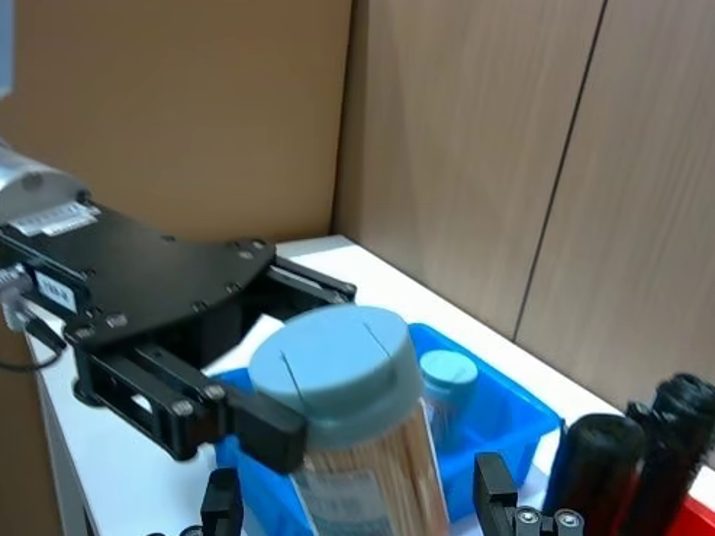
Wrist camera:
- Which is farther away in this picture, the spot at pixel (432, 319) or the pale label @ (373, 509)?
= spot at pixel (432, 319)
- I need to know which is nearer the camera, the cotton swab jar @ (350, 384) or the spot at pixel (13, 129).
= cotton swab jar @ (350, 384)
- distance the spot at pixel (238, 191) and the spot at pixel (277, 55)
(Unit: cm) Just the number.
= 19.7
- I'm checking: the spot at pixel (163, 355) further than 40 centimetres from the camera?
= No.
- Checking: how far is the spot at pixel (277, 55) from my camera right now? (Unit: cm) Just the number.
= 79.5
- the depth at the spot at pixel (418, 381)? (Unit: cm) Just the number.
= 16.8
